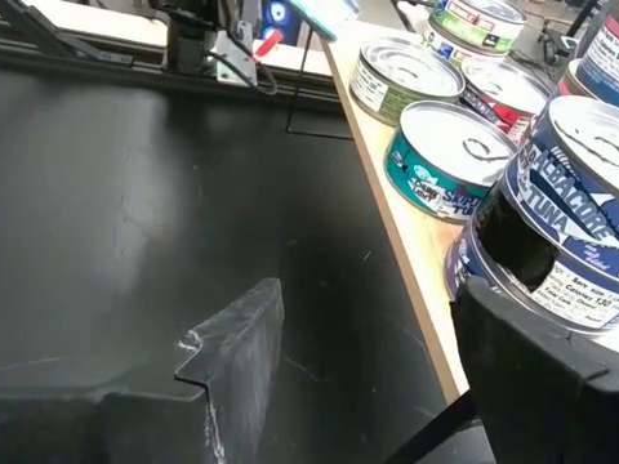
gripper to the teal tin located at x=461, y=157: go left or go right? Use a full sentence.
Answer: The teal tin located at x=461, y=157 is positioned to the gripper's right.
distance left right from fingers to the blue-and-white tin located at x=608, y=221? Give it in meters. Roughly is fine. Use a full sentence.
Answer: Relative to the jaws, the side-to-side position of the blue-and-white tin located at x=608, y=221 is 0.08 meters to the right.
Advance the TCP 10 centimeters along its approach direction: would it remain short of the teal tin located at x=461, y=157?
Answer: yes
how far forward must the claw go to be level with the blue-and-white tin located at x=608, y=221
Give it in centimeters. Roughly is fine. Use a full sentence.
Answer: Only counting the approach direction, the blue-and-white tin located at x=608, y=221 is forward of the fingertip plane by 4 centimeters.
